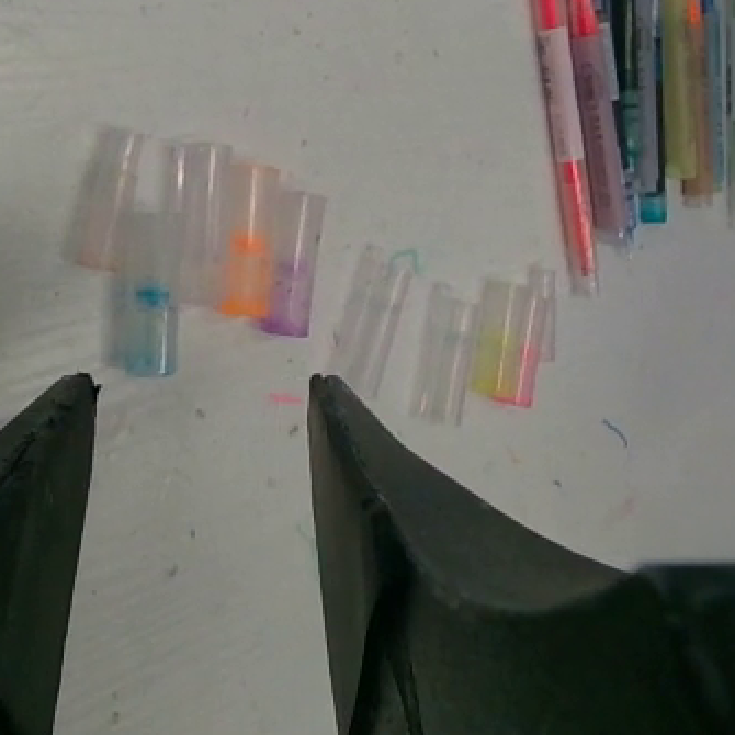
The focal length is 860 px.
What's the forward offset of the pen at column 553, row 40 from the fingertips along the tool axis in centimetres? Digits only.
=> 17.4
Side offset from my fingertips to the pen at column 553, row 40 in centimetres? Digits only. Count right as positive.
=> 11.6
